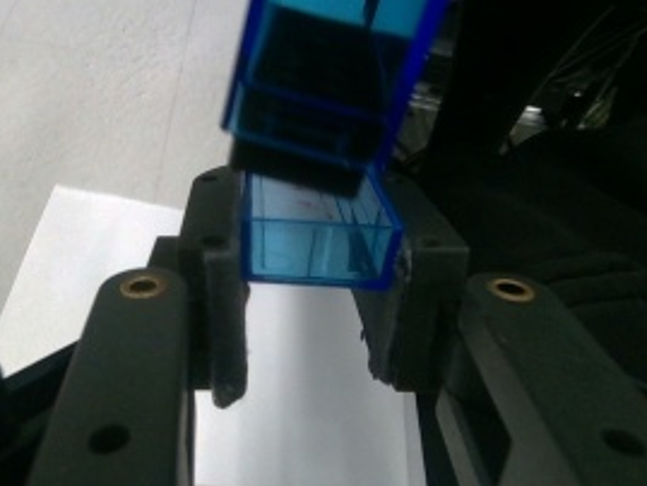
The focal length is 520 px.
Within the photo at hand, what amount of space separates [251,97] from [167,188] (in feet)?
0.43

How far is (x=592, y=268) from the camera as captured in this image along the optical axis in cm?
23.5

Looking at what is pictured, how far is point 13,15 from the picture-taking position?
255 millimetres

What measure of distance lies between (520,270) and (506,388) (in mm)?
190

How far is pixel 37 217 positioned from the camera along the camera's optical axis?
0.639ft

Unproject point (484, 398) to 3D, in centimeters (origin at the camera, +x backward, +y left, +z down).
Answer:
(-7.9, -2.3, 2.3)

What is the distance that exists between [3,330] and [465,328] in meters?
0.16

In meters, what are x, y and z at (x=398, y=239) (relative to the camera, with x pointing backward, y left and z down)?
(-0.087, -0.012, -0.001)

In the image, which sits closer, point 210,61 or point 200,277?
point 200,277

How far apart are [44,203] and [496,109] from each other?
0.37m

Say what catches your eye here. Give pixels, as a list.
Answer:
- white paper sheet (99, 270)
- small clear blue cap (313, 229)

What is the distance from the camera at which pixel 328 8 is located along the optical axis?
92mm

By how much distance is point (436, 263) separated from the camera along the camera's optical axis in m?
0.09

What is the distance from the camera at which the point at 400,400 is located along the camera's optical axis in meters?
0.20

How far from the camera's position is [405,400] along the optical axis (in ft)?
0.65

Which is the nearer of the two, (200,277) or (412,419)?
(200,277)

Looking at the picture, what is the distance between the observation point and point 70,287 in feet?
0.60

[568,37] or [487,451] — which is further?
[568,37]
